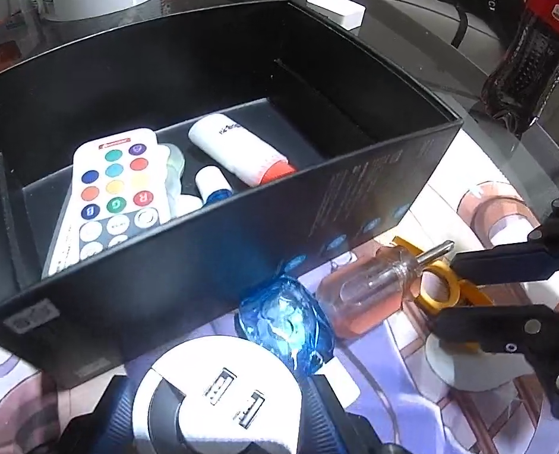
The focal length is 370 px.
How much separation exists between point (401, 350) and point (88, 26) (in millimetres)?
391

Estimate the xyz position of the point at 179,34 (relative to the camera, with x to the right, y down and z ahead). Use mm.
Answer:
(-45, -98, 160)

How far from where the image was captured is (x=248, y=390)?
0.111 m

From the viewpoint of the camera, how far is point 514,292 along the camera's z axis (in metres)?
0.181

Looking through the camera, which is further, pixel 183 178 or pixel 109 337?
pixel 183 178

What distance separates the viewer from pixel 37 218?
0.152 meters

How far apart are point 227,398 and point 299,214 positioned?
0.063m

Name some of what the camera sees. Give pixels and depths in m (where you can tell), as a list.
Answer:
- round white USB hub (215,428): 0.102 m
- cola bottle (543,30)
- blue faceted bottle (284,318): 0.132 m
- black box (234,244): 0.103 m
- white bottle (239,148): 0.174 m
- white remote (112,196): 0.137 m

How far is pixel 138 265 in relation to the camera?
0.270ft

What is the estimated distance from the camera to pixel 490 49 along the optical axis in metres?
0.880

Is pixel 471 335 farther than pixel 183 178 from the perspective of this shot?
No

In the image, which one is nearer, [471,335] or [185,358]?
[185,358]

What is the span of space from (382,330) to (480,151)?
187 millimetres

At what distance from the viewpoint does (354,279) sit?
0.140 m

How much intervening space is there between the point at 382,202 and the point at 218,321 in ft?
0.271

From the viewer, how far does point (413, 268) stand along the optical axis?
0.148 m

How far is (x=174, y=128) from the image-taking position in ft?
0.653

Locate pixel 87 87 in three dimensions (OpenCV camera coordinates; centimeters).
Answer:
(-8.7, -7.1, 14.9)
